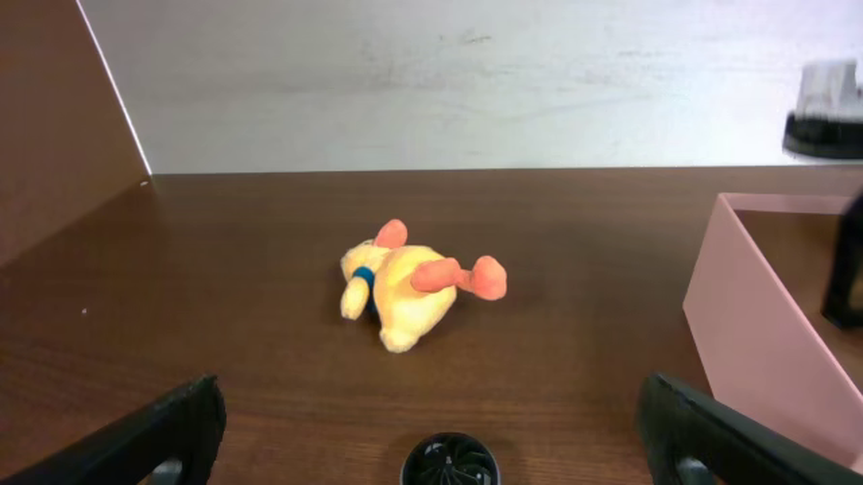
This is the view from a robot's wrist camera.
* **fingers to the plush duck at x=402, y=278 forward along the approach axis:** 8 in.
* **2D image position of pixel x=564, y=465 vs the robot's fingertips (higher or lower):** Lower.
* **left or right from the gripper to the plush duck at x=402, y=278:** Left.
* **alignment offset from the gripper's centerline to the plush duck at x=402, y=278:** Left by 1 in / down by 4 in.
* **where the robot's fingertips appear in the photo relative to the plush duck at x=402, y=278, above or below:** Below.
